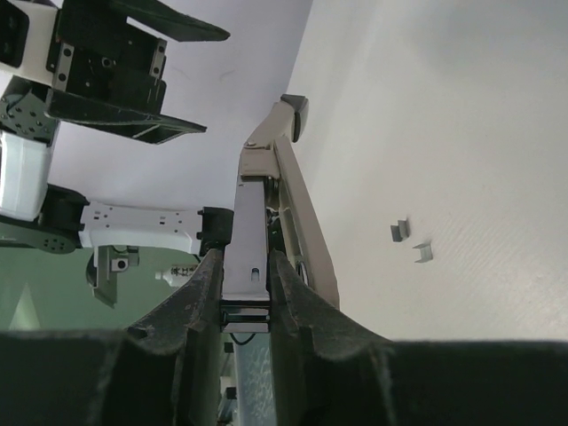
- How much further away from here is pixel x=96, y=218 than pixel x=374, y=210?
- Roughly 18.0 centimetres.
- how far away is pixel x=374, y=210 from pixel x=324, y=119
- Roughly 20.9 centimetres.
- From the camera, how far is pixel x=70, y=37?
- Roughly 28.6 centimetres.
